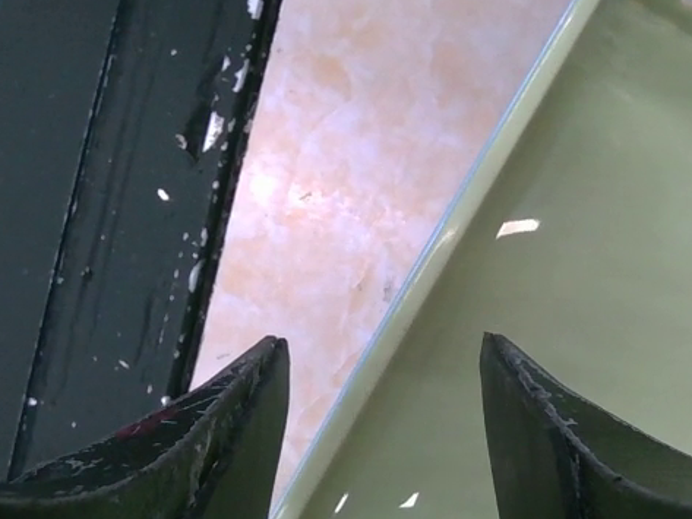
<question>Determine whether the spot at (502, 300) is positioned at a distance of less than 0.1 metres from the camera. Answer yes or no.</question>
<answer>no</answer>
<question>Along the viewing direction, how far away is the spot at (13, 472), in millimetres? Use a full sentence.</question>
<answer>The spot at (13, 472) is at a depth of 294 millimetres.</answer>
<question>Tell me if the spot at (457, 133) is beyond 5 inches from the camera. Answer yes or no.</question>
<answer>yes</answer>
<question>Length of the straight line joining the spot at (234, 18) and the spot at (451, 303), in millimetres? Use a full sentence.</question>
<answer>The direct distance between the spot at (234, 18) and the spot at (451, 303) works out to 160 millimetres.</answer>
